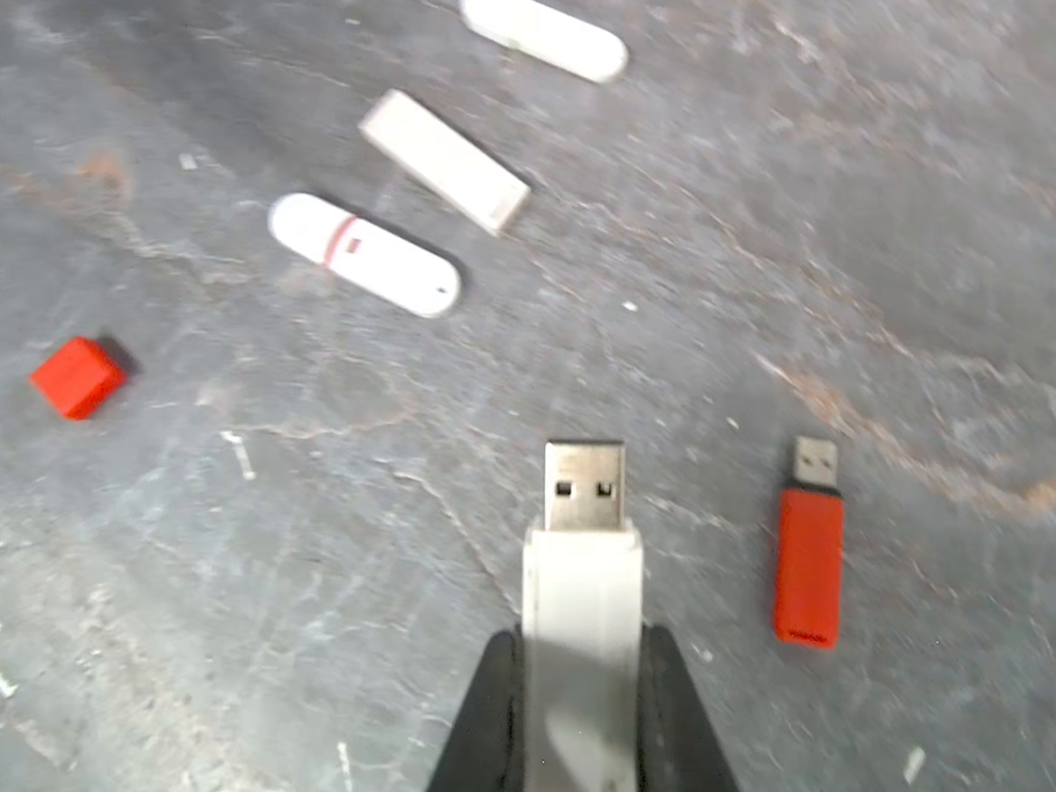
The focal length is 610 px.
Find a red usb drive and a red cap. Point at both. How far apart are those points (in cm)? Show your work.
Red usb drive: pixel (808, 570), depth ≈ 17.3 cm
Red cap: pixel (78, 378), depth ≈ 17.1 cm
Gap across the image ≈ 21.3 cm
Depth gap = 17.3 − 17.1 = 0.2 cm
Straight-line distance = √(gap across the image² + depth gap²) = √(21.3² + 0.2²) = 21.3 cm
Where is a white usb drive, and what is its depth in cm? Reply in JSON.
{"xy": [580, 570], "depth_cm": 8.9}
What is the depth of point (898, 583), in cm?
18.2
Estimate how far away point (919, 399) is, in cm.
19.8
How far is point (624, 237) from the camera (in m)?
0.205
